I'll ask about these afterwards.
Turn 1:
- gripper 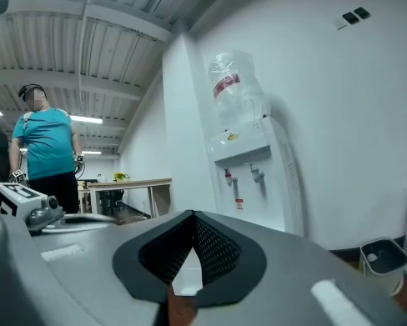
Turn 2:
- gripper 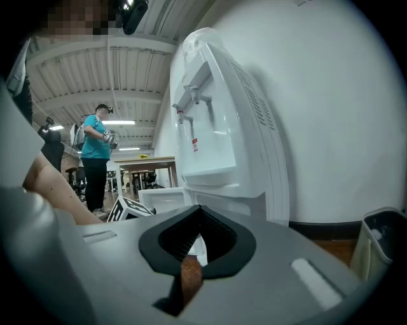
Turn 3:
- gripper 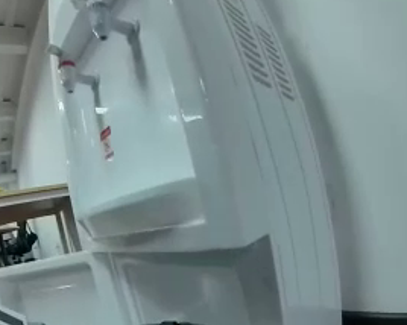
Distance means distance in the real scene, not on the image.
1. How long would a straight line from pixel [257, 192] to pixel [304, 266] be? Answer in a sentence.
It's about 0.12 meters.
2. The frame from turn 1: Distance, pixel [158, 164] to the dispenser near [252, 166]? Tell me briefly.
Estimated: 1.91 meters.
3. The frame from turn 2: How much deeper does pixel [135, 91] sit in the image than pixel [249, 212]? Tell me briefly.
1.94 meters, approximately.
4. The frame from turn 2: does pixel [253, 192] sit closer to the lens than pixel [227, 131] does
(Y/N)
Y
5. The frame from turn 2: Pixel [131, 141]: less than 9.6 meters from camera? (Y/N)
Y
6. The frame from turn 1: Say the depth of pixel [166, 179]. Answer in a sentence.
It's 1.56 meters away.
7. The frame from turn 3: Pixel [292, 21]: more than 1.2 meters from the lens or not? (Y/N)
N
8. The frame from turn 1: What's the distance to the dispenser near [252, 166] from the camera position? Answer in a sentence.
The depth is 0.42 meters.
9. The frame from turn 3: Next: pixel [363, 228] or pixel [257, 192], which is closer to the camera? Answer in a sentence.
That would be pixel [257, 192].
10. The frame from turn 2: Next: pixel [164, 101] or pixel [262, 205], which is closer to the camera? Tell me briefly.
Should be pixel [262, 205].
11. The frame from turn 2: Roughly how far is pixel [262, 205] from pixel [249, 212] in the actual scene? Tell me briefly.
Approximately 0.04 meters.
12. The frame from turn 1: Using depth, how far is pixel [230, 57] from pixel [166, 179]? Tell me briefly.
Best guess: 1.43 meters.
